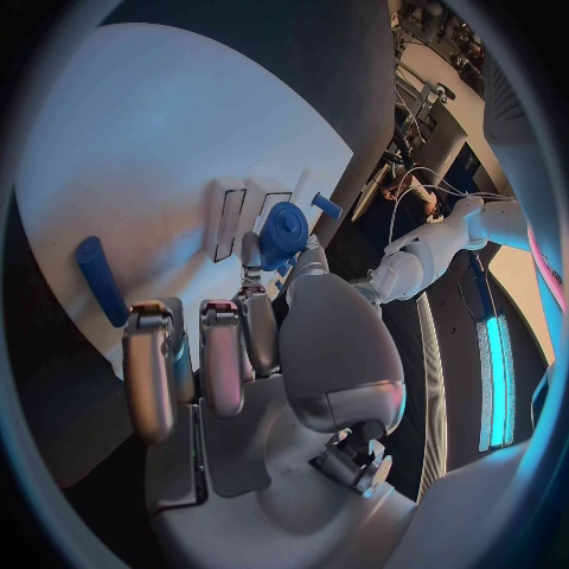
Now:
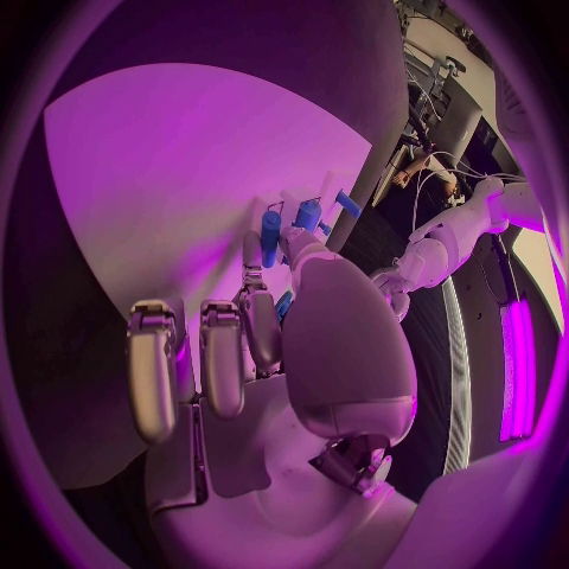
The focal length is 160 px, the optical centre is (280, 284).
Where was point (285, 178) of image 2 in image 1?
[252, 165]
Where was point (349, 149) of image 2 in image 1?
[330, 152]
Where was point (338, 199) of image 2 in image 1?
[315, 202]
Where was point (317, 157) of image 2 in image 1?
[291, 149]
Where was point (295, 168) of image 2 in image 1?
[265, 157]
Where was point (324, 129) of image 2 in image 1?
[301, 120]
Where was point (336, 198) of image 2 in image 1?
[312, 200]
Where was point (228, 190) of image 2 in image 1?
[181, 167]
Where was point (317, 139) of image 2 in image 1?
[292, 129]
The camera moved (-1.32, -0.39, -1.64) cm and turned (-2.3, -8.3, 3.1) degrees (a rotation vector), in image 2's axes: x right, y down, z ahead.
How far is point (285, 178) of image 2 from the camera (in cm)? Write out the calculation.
In image 1: (252, 165)
Lens distortion: too large to triangulate
Depth by eye ≈ 12.0 cm
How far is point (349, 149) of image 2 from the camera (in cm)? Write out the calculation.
In image 1: (330, 152)
Lens distortion: too large to triangulate
Depth by eye ≈ 17.4 cm
